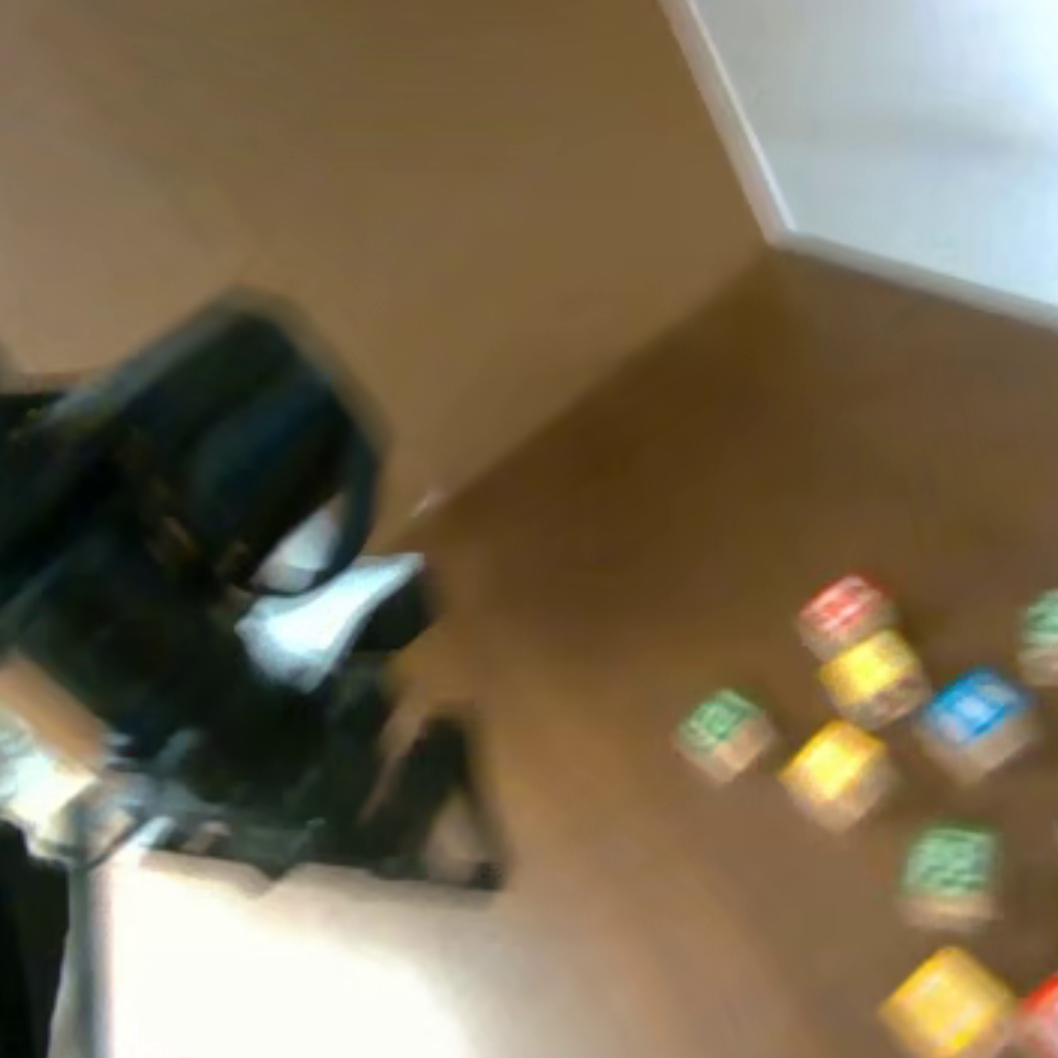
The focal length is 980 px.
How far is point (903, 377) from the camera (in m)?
0.72
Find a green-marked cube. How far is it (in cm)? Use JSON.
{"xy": [725, 734], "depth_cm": 54.3}
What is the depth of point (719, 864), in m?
0.51
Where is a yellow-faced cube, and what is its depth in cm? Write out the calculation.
Location: (840, 779)
Edges: (805, 808), (873, 740)
Size in pixels = √((873 - 805)² + (808 - 740)²) = 96 px
Real size ≈ 5.0 cm
Distance = focal length × real size / size in pixels = 980 × 5.0 / 96 = 51.0 cm
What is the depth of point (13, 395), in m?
0.23
